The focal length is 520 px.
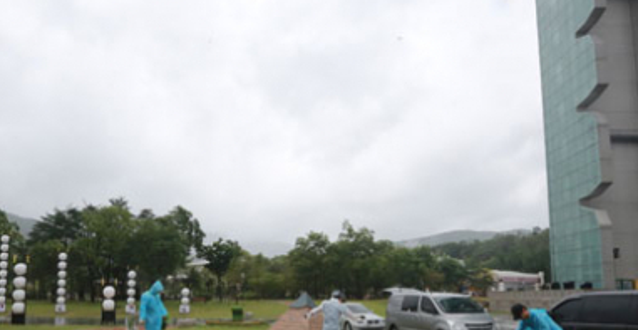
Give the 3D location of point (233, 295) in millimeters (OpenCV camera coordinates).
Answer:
(-10646, 16331, 64192)

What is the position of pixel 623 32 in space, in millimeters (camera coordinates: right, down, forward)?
(19639, -8444, 34454)

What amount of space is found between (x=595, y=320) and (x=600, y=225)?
2479 cm

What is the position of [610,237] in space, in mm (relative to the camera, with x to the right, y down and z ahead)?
(17680, 4420, 31554)

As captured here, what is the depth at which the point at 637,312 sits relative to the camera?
9078 millimetres

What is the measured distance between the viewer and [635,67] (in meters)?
34.2

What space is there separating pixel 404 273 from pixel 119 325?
133 ft

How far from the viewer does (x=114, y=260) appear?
166 ft

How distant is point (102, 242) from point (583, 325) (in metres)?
47.3

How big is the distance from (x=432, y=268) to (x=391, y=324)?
166 ft

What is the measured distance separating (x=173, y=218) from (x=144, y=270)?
9449mm

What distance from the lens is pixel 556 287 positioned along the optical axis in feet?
103

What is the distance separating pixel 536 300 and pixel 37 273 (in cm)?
4918

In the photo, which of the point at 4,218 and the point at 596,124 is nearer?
the point at 596,124

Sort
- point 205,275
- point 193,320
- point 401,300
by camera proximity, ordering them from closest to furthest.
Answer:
point 401,300
point 193,320
point 205,275

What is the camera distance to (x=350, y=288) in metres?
62.3

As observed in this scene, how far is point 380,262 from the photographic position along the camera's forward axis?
5918cm

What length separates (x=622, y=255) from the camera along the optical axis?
32.4m

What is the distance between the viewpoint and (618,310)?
31.1 ft

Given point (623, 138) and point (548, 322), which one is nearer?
point (548, 322)

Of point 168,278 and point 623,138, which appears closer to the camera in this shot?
point 623,138

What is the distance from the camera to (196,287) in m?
61.0

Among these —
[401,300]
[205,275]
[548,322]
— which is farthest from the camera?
[205,275]
